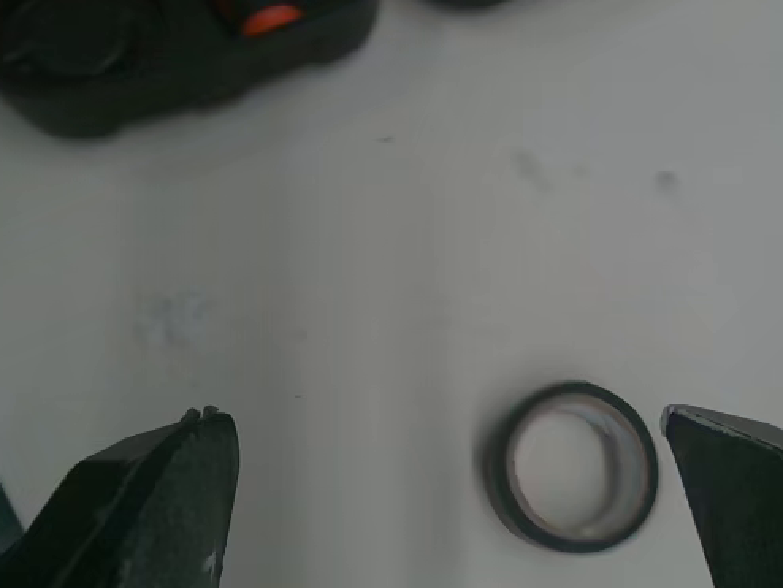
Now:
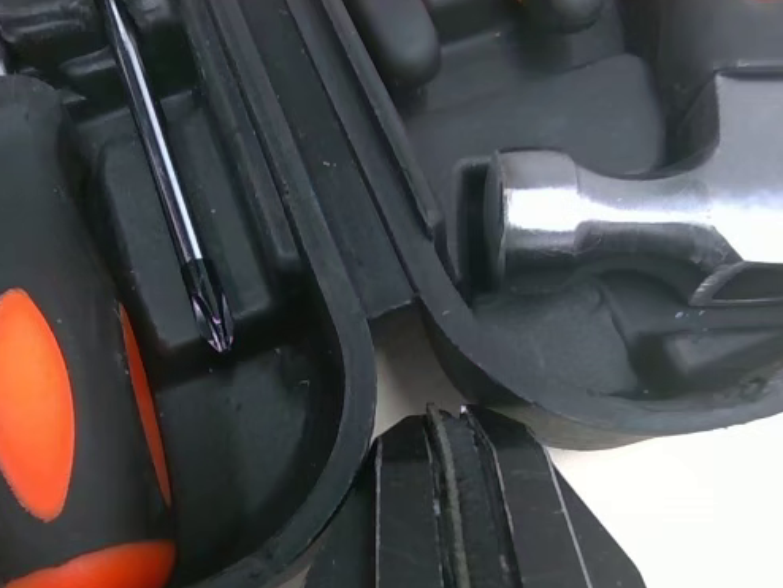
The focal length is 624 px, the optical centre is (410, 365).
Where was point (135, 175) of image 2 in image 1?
out of view
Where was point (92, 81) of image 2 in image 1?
out of view
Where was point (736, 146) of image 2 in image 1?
out of view
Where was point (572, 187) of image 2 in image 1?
out of view
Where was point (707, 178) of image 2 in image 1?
out of view
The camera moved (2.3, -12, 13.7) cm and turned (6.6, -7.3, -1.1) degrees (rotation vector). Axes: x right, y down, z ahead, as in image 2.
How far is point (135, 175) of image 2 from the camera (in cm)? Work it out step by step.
Same point in image 1: out of view, so can't triangulate
Depth: about 11.1 cm
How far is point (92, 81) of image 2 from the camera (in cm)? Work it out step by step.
Same point in image 1: out of view, so can't triangulate
Depth: about 12.2 cm
